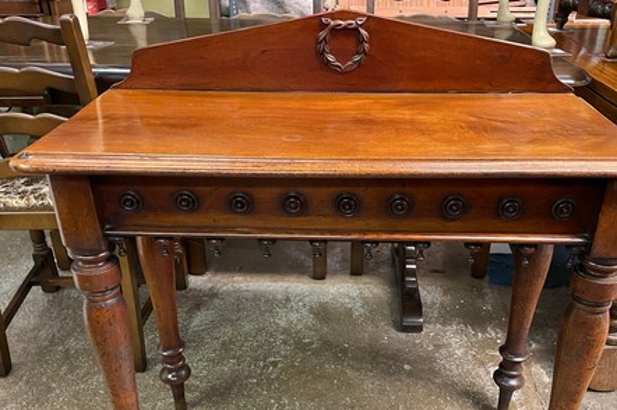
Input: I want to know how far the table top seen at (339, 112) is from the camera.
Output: 165.7 cm
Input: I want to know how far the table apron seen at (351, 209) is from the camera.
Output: 150.4 cm
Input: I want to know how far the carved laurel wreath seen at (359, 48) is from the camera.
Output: 170.5 cm
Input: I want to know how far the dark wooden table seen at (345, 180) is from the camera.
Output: 148.3 cm
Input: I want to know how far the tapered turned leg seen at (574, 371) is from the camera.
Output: 163.2 cm
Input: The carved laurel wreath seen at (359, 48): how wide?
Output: 9.9 cm
